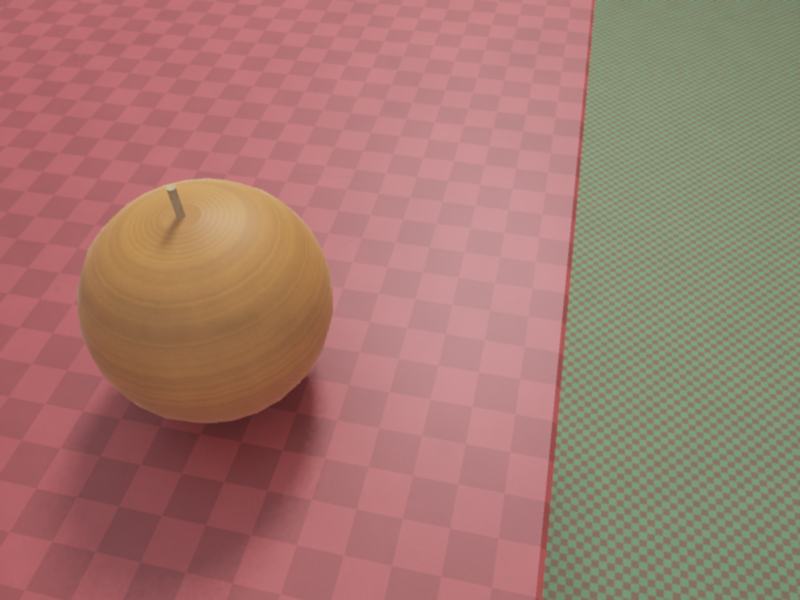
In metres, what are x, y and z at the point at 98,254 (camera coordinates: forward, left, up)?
(0.190, 0.083, 0.012)

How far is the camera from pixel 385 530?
0.662ft

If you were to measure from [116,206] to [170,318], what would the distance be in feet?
0.47

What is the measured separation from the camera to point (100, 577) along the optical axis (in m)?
0.20

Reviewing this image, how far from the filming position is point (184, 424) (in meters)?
0.23

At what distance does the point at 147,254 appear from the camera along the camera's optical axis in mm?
183

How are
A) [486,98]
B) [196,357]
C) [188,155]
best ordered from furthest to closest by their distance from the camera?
[486,98] → [188,155] → [196,357]

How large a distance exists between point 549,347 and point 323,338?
0.272ft

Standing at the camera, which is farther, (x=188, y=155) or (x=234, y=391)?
(x=188, y=155)

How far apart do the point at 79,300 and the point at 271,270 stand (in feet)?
0.18

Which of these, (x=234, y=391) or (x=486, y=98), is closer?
(x=234, y=391)

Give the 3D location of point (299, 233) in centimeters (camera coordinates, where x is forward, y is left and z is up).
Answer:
(20.3, 2.9, 1.9)

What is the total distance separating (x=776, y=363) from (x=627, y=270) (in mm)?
314

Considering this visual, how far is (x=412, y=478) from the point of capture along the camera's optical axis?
0.21 metres

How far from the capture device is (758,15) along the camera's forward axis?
2.04 m

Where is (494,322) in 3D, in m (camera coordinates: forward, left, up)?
(0.252, -0.034, -0.008)

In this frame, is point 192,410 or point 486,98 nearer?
point 192,410

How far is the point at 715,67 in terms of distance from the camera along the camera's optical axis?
1.86 metres

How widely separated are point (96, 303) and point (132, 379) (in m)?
0.02

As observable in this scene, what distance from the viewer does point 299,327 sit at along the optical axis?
0.20m

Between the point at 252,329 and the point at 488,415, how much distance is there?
0.09 metres

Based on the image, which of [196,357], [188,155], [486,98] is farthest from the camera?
[486,98]

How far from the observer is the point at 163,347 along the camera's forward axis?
0.18 meters
